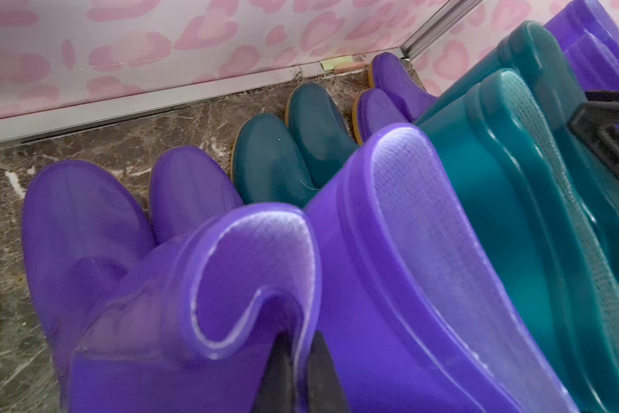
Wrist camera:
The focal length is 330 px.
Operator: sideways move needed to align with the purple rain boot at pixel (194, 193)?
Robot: Estimate: 95 millimetres to the left.
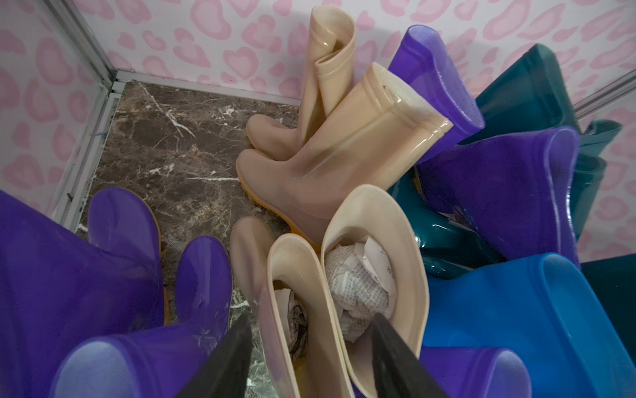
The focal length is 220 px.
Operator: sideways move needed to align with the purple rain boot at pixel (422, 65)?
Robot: Estimate: 150 millimetres to the right.
